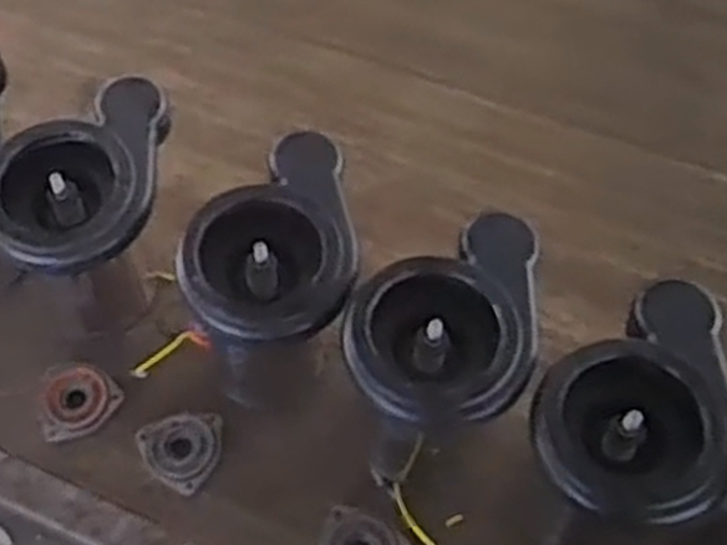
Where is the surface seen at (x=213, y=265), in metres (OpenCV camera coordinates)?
(-0.110, -0.005, 0.745)

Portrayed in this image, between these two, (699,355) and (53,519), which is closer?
(699,355)

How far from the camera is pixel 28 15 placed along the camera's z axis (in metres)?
1.00

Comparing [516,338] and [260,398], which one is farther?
[260,398]

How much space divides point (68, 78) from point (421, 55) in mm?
352

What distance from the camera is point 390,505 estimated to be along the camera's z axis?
0.82 metres

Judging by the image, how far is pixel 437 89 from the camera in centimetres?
99.4

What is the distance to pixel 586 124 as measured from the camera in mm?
1036

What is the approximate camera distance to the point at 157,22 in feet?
3.36

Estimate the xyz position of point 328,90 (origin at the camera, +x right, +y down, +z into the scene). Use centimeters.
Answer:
(-3.6, -17.8, 101.0)

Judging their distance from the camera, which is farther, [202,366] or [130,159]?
[202,366]

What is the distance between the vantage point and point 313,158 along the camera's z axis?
76.2 centimetres

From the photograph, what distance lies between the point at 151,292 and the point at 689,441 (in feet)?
1.48

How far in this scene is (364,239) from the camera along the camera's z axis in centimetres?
92.9

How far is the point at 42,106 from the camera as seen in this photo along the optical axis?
99.4cm

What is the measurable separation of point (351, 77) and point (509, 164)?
0.585 ft

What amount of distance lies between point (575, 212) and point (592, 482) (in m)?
0.34

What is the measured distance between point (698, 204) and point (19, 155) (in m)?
0.60

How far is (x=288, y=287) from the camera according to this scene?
76.4cm

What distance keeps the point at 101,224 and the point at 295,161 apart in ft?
0.49

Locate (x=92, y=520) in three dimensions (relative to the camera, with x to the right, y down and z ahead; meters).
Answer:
(-0.217, 0.198, 0.819)
